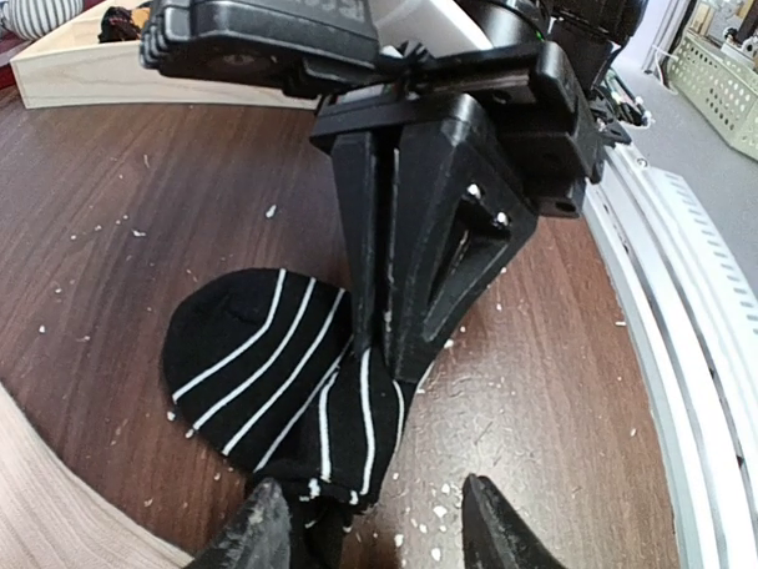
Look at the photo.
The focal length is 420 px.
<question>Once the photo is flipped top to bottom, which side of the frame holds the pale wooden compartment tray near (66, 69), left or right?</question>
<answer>left</answer>
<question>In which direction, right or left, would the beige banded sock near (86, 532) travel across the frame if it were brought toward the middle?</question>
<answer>right</answer>
